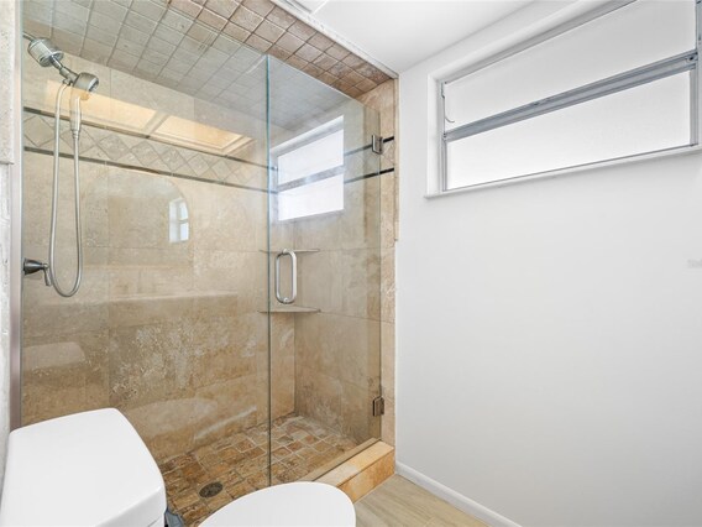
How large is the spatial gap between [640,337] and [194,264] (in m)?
2.19

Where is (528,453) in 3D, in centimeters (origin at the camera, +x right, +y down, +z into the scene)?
(80, 86, 149)

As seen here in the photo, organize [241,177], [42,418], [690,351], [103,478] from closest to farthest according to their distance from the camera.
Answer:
[103,478], [690,351], [42,418], [241,177]

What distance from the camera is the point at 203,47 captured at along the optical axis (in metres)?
1.64

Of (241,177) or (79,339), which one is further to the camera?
(241,177)

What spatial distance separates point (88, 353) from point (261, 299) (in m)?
0.93

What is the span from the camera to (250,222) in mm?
2096

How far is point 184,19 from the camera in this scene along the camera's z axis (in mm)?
1447

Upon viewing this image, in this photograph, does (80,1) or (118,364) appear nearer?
(80,1)

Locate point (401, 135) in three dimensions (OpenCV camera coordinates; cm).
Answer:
(30, -78, 196)

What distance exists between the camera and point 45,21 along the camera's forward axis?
126cm

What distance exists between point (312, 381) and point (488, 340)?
1.15 m

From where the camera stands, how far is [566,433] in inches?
54.5

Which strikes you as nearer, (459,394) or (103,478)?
(103,478)

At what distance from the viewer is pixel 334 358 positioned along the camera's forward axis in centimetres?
209

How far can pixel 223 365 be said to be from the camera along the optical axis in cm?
204

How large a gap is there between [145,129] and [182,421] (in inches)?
67.8

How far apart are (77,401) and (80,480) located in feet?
4.07

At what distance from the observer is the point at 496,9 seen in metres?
1.46

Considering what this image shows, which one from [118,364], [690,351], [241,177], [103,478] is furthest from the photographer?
[241,177]

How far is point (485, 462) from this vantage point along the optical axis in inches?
63.5

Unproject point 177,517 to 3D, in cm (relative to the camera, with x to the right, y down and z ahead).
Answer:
(-77, 111, 137)

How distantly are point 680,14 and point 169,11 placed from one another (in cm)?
201
